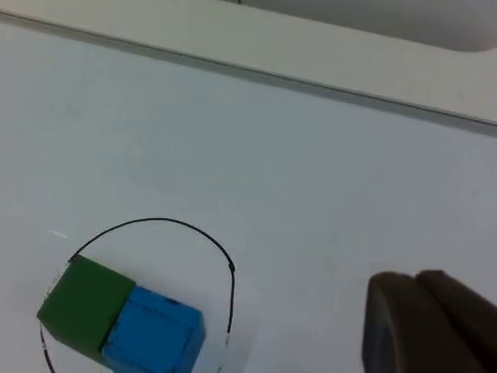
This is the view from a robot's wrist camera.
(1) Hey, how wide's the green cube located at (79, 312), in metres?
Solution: 0.050 metres.
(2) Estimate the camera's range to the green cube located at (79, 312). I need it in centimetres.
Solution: 40.0 centimetres.
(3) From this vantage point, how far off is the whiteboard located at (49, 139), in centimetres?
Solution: 55.6 centimetres.
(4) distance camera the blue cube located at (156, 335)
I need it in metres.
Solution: 0.385 metres.
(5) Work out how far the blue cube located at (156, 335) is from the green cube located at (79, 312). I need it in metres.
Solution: 0.055 metres.
